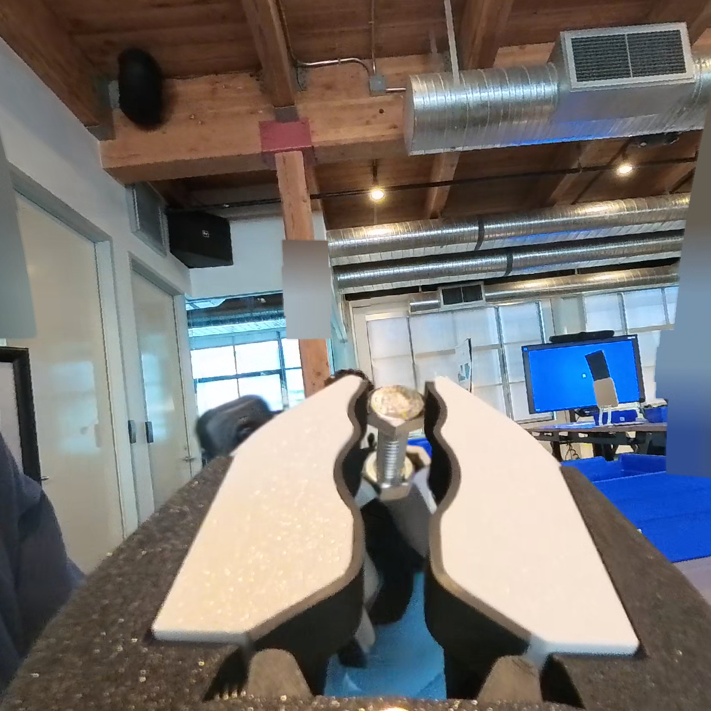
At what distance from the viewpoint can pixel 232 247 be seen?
4569 mm

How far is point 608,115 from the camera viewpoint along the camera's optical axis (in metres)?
2.730

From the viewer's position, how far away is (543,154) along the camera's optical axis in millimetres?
4273

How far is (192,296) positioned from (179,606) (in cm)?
472.3

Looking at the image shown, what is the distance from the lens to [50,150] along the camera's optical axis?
2.875 m

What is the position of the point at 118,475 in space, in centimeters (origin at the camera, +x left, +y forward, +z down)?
(149.7, 305.9, 80.7)

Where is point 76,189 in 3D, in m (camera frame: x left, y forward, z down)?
(1.610, 3.046, -0.929)

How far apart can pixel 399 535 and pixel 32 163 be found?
10.363ft

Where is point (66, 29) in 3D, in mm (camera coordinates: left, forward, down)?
(1574, 3001, -1762)

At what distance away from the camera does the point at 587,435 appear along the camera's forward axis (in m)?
3.660

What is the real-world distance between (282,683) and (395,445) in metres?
0.084

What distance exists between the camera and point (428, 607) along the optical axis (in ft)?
0.237

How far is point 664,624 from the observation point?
0.059 metres

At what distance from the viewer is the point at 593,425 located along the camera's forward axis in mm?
3463

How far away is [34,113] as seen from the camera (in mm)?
2808
